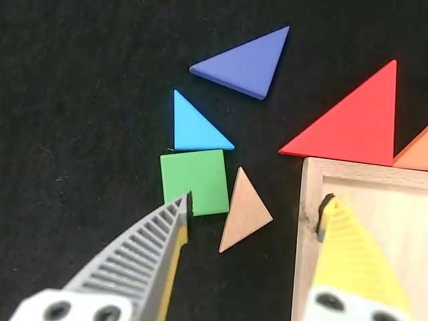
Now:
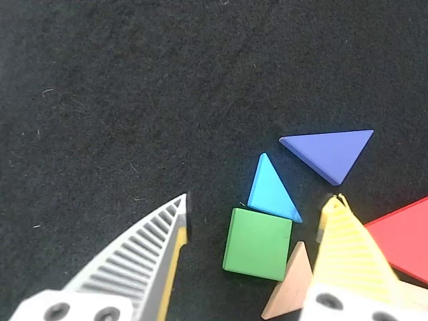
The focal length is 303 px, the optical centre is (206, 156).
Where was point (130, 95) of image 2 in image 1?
[18, 77]
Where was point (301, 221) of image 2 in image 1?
[233, 146]
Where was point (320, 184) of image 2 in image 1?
[247, 103]
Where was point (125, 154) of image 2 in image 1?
[33, 139]
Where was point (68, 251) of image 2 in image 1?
[10, 248]
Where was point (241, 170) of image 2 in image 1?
[160, 115]
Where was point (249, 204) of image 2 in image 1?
[176, 148]
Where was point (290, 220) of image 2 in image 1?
[221, 149]
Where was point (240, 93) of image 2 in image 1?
[134, 35]
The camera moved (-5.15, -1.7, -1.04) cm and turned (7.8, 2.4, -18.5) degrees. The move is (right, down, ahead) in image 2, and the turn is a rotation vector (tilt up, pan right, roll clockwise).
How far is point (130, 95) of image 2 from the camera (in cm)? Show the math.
In image 1: (18, 77)
Lens distortion: small
With the camera's turn undone = (18, 77) rotated by (-7.8, -2.4, 18.5) degrees = (36, 62)
Shift in x = 36 - 130 = -94 px
Pixels from centre = 36 - 206 = -170 px
Depth = (focal length * move right - pixels from centre * move ahead) / shift = (303 * (-5.15) - (-170) * (-1.04)) / (-94) = (-1560.45 - 176.8) / (-94) = -1737.25 / (-94) = 18.5 cm
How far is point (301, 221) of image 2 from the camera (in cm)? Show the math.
In image 1: (233, 146)
Lens distortion: small
With the camera's turn undone = (233, 146) rotated by (-7.8, -2.4, 18.5) degrees = (216, 194)
Shift in x = 216 - 301 = -85 px
Pixels from centre = 216 - 206 = 10 px
Depth = (focal length * move right - pixels from centre * move ahead) / shift = (303 * (-5.15) - 10 * (-1.04)) / (-85) = (-1560.45 - (-10.4)) / (-85) = -1550.05 / (-85) = 18.2 cm
